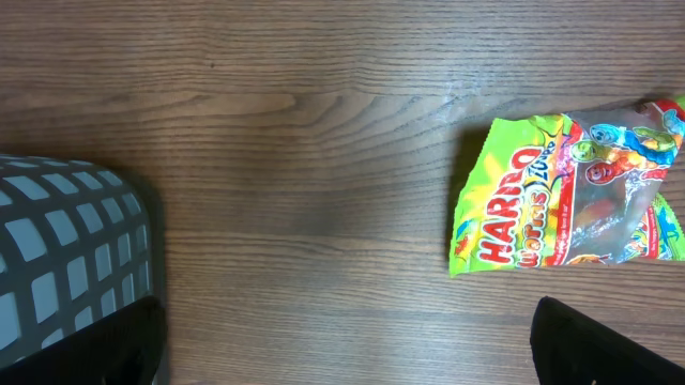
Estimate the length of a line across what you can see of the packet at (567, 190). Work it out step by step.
True span ≈ 11.4 cm
Endpoints: (561, 115), (573, 262)
Span in pixels = sqrt((573 - 561)^2 + (262 - 115)^2) = 147 px
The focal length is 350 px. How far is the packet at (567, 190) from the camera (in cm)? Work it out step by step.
Distance = focal length * true span / span in pixels = 350 * 11.4 / 147 = 27.1 cm
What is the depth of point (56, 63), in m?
0.30
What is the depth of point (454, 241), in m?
0.29
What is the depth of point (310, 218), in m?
0.31
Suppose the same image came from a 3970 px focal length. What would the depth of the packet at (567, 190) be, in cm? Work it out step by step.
Distance = focal length * true span / span in pixels = 3970 * 11.4 / 147 = 307.9 cm
